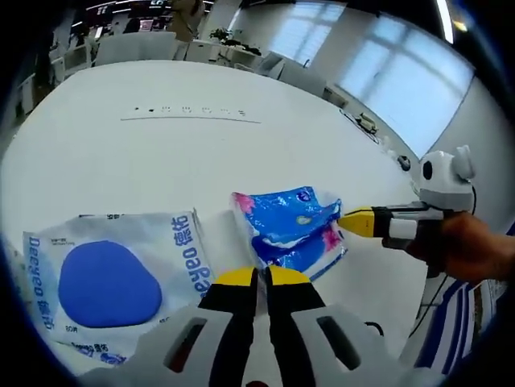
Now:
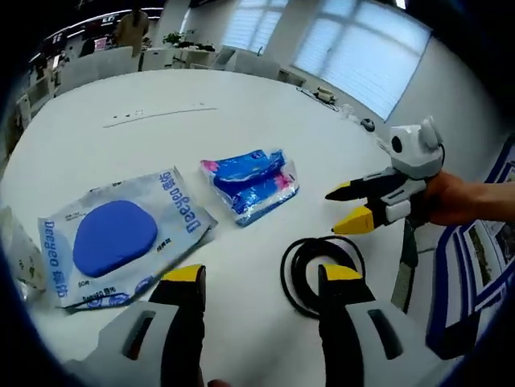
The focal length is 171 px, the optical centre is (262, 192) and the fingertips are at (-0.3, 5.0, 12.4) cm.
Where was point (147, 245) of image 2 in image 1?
[149, 315]
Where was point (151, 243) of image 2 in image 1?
[154, 313]
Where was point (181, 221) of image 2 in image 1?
[196, 298]
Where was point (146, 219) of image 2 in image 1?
[148, 282]
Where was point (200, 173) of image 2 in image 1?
[230, 216]
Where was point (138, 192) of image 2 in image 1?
[141, 236]
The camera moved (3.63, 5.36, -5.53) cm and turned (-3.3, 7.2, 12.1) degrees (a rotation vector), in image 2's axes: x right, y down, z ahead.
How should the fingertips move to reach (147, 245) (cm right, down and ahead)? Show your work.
Match in image 1: (149, 315)
Lens distortion: too large to triangulate
Estimated depth: about 13.0 cm
Right of the camera: about -10.9 cm
Down from the camera: about 5.0 cm
From the fingertips = (right, down, depth) - fingertips = (-10.9, 5.0, 13.0) - (-0.3, 5.0, 12.4) = (-10.6, 0.0, 0.6) cm
If I closed now, would that point be between the fingertips? no
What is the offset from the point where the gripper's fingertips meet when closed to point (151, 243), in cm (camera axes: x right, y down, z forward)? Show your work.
Match in image 1: (154, 313)
Lens distortion: too large to triangulate
Estimated depth: about 13.5 cm
Right of the camera: about -10.8 cm
Down from the camera: about 5.0 cm
From the fingertips = (right, down, depth) - fingertips = (-10.8, 5.0, 13.5) - (-0.3, 5.0, 12.4) = (-10.5, 0.0, 1.1) cm
If I closed now, would that point be between the fingertips? no
